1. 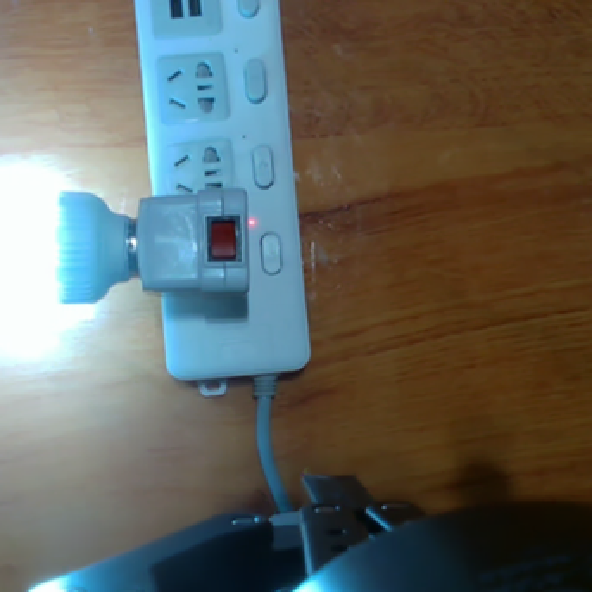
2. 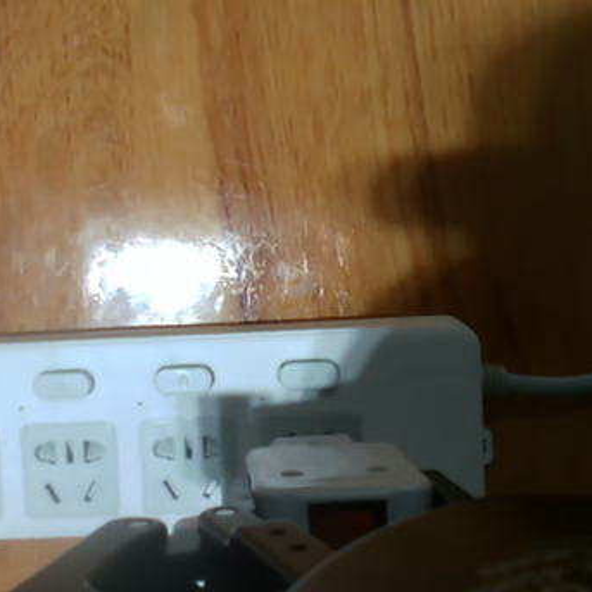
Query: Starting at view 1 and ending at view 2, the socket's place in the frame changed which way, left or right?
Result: left
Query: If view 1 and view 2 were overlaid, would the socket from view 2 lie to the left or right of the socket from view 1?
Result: left
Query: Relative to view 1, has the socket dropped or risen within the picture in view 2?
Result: dropped
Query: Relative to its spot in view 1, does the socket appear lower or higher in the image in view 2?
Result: lower
